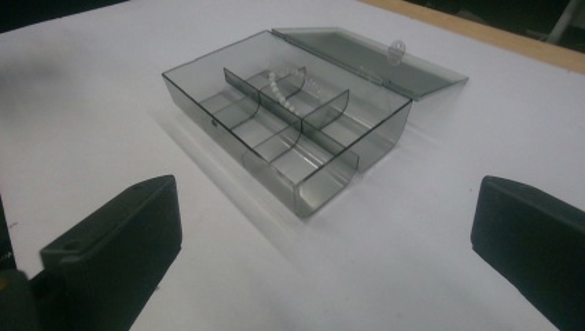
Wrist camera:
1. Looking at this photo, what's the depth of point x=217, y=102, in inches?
About 12.2 in.
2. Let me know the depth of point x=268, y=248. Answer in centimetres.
About 20.0 cm.
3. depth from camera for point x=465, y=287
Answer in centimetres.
About 17.8 cm.
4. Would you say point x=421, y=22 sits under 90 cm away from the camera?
Yep.
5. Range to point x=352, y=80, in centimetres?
About 26.6 cm.
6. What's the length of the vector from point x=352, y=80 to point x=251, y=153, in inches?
About 4.8 in.
